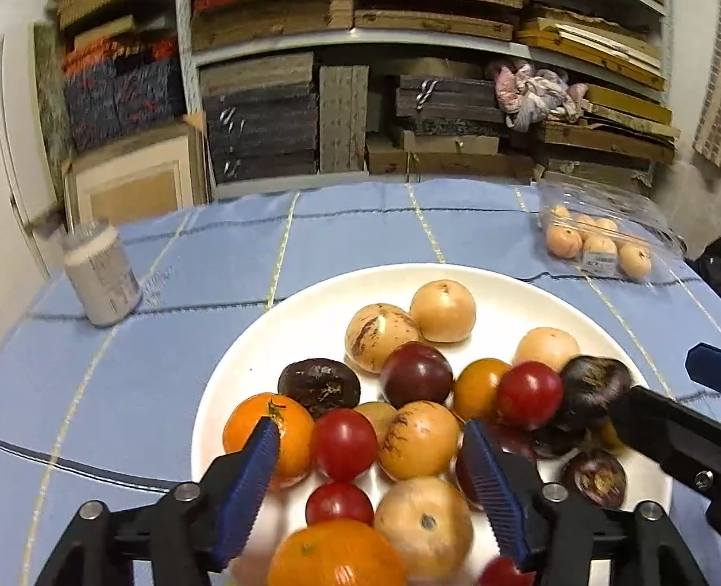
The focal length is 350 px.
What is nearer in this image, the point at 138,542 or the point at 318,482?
the point at 138,542

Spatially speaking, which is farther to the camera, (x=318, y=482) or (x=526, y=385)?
(x=318, y=482)

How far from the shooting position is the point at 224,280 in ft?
1.067

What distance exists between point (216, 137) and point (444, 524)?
1.297 m

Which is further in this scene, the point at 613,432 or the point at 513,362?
the point at 513,362

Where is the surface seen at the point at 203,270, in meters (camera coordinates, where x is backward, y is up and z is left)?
(-0.343, 0.026, 0.164)

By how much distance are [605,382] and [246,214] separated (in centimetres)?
43.6

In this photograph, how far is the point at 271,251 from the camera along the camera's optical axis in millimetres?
363

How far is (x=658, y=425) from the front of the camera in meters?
0.071

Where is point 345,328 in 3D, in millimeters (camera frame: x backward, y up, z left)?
(-242, -24, 10)

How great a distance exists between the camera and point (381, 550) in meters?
0.090

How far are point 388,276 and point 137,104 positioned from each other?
1.352m

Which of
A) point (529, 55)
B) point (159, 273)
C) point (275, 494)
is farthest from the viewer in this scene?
point (529, 55)

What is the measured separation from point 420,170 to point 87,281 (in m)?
1.115

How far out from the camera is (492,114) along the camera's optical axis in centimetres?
108.0

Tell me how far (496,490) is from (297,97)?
4.075 feet

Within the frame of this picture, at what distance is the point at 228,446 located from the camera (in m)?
0.141

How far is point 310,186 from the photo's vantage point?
48.73 inches

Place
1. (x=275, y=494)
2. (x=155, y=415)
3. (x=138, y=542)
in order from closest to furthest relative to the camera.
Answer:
(x=138, y=542) → (x=275, y=494) → (x=155, y=415)

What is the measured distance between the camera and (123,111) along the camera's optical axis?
3.304 feet

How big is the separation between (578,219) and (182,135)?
1.143 m

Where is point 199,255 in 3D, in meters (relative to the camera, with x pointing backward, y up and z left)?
(-0.371, 0.045, 0.182)

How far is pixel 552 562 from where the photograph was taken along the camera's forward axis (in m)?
0.045
